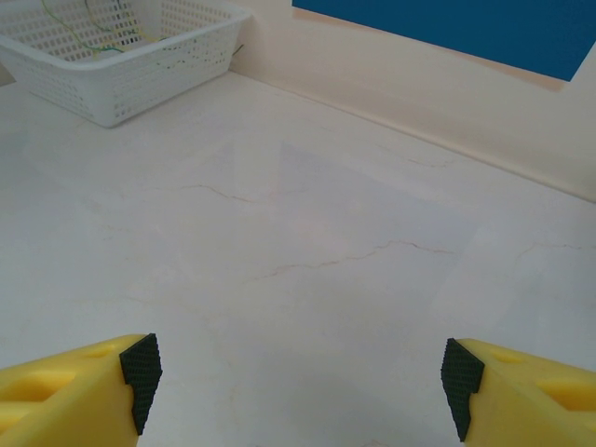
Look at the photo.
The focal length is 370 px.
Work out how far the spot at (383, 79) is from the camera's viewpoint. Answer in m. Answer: 0.582 metres
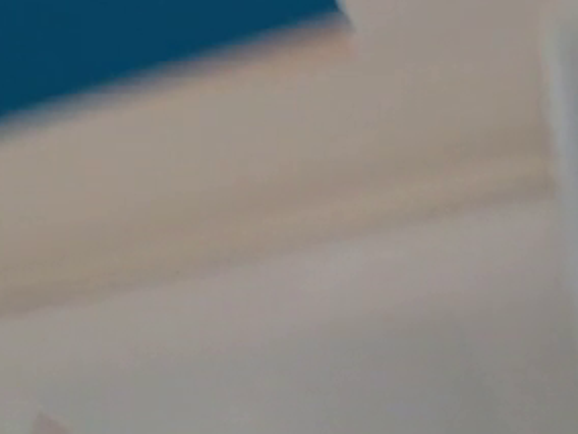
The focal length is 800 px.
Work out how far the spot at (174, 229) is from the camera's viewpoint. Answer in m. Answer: 0.578 metres
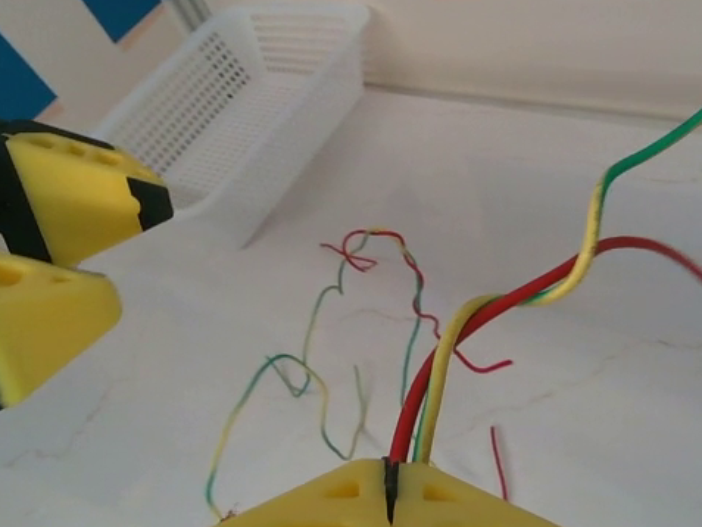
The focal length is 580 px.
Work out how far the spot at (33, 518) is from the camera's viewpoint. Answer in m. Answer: 0.533 metres
